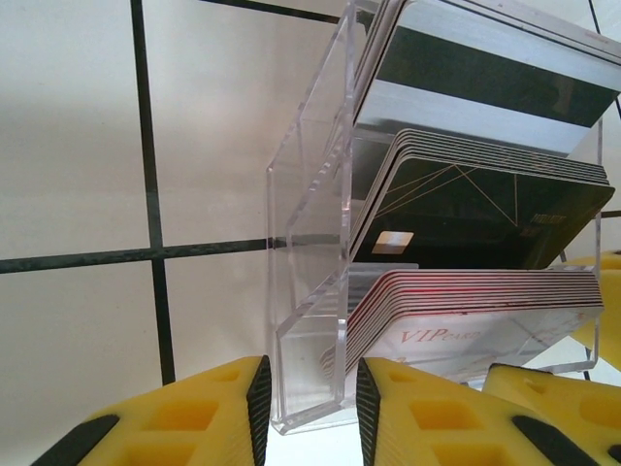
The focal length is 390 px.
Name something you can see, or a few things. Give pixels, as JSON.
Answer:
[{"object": "clear acrylic stand", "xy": [310, 291]}]

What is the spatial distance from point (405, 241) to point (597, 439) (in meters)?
0.062

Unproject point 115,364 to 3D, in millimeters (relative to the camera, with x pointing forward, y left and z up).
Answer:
(115, 58, -39)

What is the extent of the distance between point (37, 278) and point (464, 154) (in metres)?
0.125

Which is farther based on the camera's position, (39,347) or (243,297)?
(243,297)

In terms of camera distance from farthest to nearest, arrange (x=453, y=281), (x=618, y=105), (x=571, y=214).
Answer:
(x=618, y=105) > (x=571, y=214) > (x=453, y=281)

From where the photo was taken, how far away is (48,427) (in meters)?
0.105

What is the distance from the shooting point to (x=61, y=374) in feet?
0.357

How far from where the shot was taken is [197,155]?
136 millimetres

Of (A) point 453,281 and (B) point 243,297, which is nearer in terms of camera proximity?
(A) point 453,281

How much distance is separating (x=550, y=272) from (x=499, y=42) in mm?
67

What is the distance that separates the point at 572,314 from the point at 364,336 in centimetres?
6.6

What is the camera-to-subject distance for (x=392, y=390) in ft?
0.236

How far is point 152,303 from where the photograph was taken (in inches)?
4.79

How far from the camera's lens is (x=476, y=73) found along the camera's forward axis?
102 mm

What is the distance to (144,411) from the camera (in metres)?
0.065

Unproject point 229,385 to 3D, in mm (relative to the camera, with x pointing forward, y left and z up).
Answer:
(74, 15, -29)

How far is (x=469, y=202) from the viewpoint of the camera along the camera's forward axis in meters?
0.107
